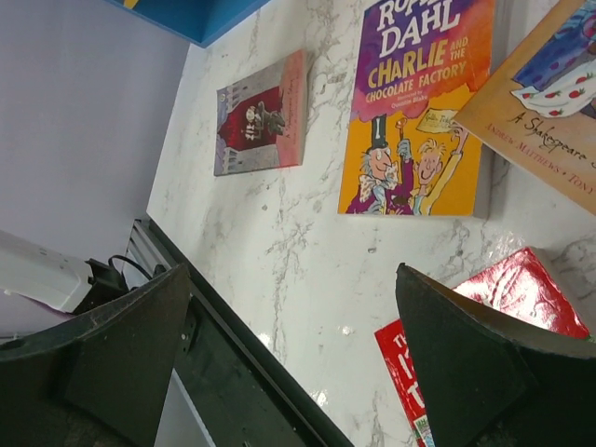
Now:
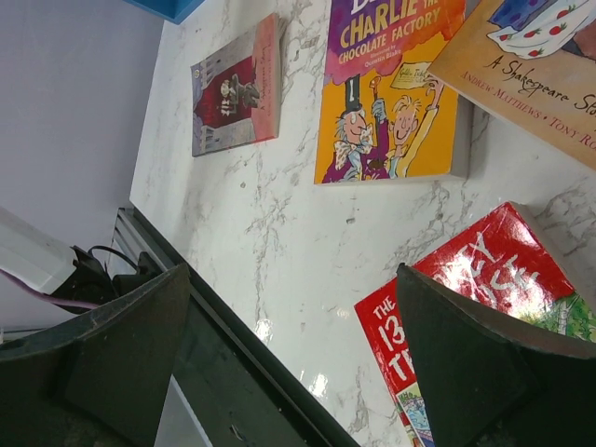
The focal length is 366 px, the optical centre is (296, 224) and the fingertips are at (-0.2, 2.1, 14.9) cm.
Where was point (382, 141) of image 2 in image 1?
[406, 179]
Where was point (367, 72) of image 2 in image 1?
[393, 113]
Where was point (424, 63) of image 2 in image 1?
[450, 111]
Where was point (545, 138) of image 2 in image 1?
[562, 191]
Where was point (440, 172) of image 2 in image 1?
[462, 214]
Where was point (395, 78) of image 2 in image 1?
[421, 122]
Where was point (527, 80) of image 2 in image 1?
[548, 137]
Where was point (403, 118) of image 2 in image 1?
[428, 160]
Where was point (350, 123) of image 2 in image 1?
[376, 159]
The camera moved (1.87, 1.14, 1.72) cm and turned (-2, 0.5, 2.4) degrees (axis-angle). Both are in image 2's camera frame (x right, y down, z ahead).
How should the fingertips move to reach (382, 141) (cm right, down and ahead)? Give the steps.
Match in image 1: (406, 179)
Lens distortion: small
Corrected for the turn = (406, 179) rotated by (2, -0.5, -2.4) degrees = (401, 162)
Shift in y = 162 - 141 = 21 px
Pixels from centre = 162 - 224 = -62 px
Depth = (focal length * move down - pixels from centre * move ahead) / shift = (366 * 1.14 - (-62) * 1.72) / 21 = (417.24 - (-106.64)) / 21 = 523.88 / 21 = 24.9 cm
Right of the camera = (x - centre x) * depth / focal length = (382 - 296) * 24.9 / 366 = 5.9 cm
Down from the camera = (y - centre y) * depth / focal length = (141 - 224) * 24.9 / 366 = -5.6 cm
Offset = (right, down, depth) - fingertips = (5.9, -5.6, 24.9) - (-0.2, 2.1, 14.9) = (6.1, -7.7, 10.0) cm
Between the fingers? no
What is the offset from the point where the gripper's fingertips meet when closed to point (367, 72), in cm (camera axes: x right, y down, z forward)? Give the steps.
Match in image 1: (393, 113)
Lens distortion: small
Corrected for the turn = (393, 113) rotated by (2, -0.5, -2.4) degrees = (386, 95)
Shift in y = 95 - 72 = 23 px
Pixels from centre = 95 - 224 = -129 px
Depth = (focal length * move down - pixels from centre * move ahead) / shift = (366 * 1.14 - (-129) * 1.72) / 23 = (417.24 - (-221.88)) / 23 = 639.12 / 23 = 27.8 cm
Right of the camera ≈ 5.4 cm
Down from the camera ≈ -11.7 cm
Offset = (right, down, depth) - fingertips = (5.4, -11.7, 27.8) - (-0.2, 2.1, 14.9) = (5.6, -13.8, 12.9) cm
Between the fingers? no
